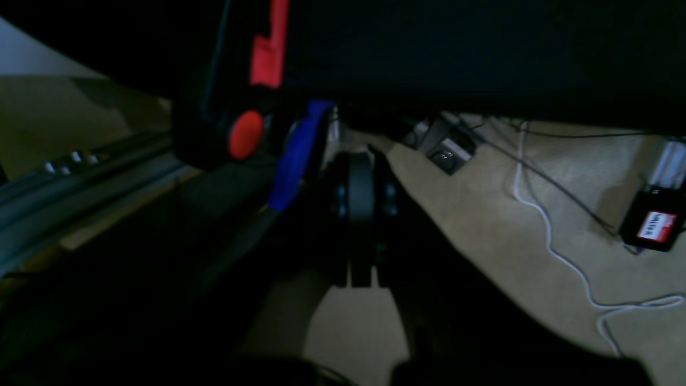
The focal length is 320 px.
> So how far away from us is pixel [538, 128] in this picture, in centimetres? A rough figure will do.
About 75 centimetres.
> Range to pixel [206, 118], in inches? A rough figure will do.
I'd estimate 5 inches.
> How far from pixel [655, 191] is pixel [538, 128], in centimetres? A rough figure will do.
It's about 27 centimetres.
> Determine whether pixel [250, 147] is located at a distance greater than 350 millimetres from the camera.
No
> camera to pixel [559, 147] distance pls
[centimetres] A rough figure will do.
Around 75 centimetres.
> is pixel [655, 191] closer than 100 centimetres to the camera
Yes
